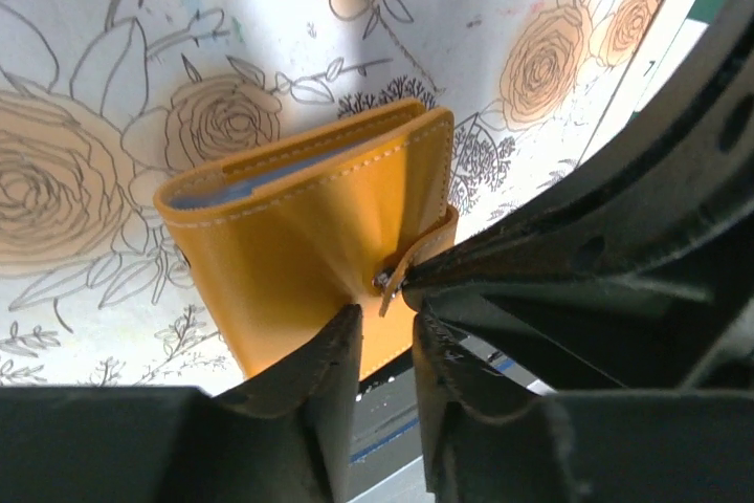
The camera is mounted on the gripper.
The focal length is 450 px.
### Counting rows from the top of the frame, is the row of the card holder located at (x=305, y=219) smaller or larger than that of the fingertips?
Smaller.

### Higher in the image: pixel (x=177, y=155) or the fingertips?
Pixel (x=177, y=155).

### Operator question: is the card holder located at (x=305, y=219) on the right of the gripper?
No.

